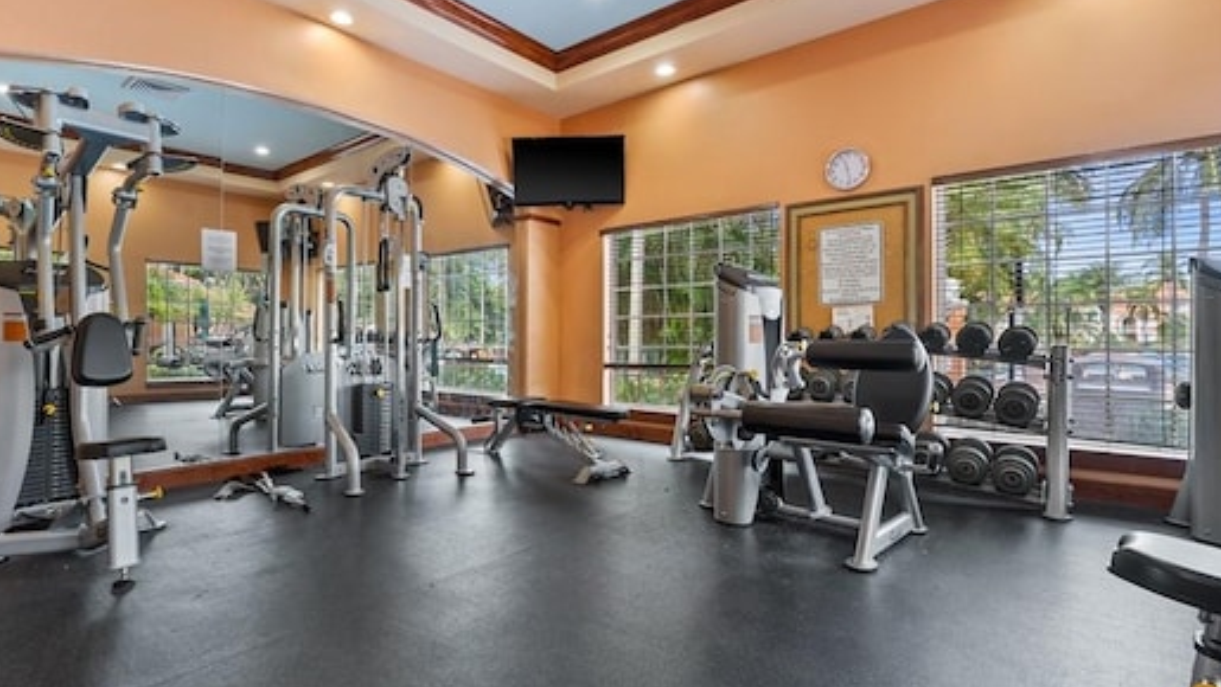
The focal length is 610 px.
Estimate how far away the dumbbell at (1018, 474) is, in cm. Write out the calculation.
Endpoints: (1015, 445), (1015, 497)
Real size ≈ 31.3 cm
Size in pixels = 497 - 445 = 52 px
Distance from the camera = focal length · real size / size in pixels = 610 · 31.3 / 52 = 367.2 cm
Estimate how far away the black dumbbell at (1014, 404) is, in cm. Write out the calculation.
Endpoints: (992, 403), (1041, 403)
Real size ≈ 28.9 cm
Size in pixels = 1041 - 992 = 49 px
Distance from the camera = focal length · real size / size in pixels = 610 · 28.9 / 49 = 359.8 cm
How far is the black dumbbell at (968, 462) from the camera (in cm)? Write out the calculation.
Endpoints: (943, 462), (991, 462)
Real size ≈ 30.3 cm
Size in pixels = 991 - 943 = 48 px
Distance from the camera = focal length · real size / size in pixels = 610 · 30.3 / 48 = 385.1 cm
